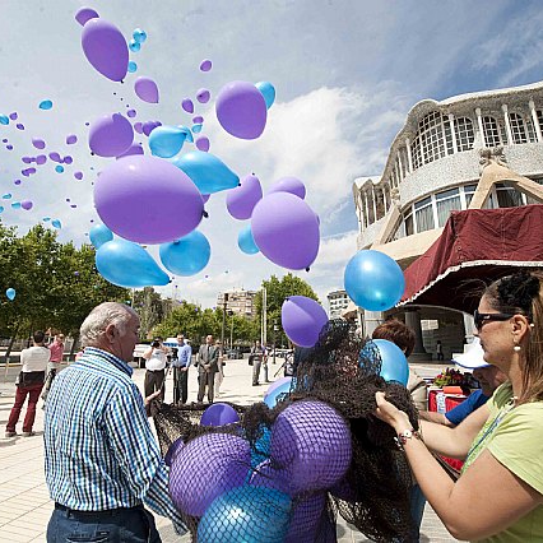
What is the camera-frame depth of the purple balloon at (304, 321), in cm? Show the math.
Edge pixels: (304, 295), (304, 347)
True size across the line of sight ≈ 32.7 cm
Size in pixels = 347 - 295 = 52 px
Focal length ≈ 410 px
Depth = focal length · true size / size in pixels = 410 · 32.7 / 52 = 257.8 cm
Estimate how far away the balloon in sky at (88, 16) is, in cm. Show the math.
Edge pixels: (75, 20), (96, 10)
True size across the line of sight ≈ 23.1 cm
Size in pixels = √((96 - 75)² + (20 - 10)²) = 23 px
Depth = focal length · true size / size in pixels = 410 · 23.1 / 23 = 411.8 cm
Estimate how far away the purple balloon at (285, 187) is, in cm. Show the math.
Edge pixels: (269, 187), (306, 193)
True size across the line of sight ≈ 31.9 cm
Size in pixels = √((306 - 269)² + (193 - 187)²) = 37 px
Depth = focal length · true size / size in pixels = 410 · 31.9 / 37 = 353.5 cm
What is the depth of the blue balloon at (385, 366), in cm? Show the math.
Edge pixels: (366, 341), (408, 381)
True size across the line of sight ≈ 35.9 cm
Size in pixels = √((408 - 366)² + (381 - 341)²) = 58 px
Depth = focal length · true size / size in pixels = 410 · 35.9 / 58 = 253.8 cm
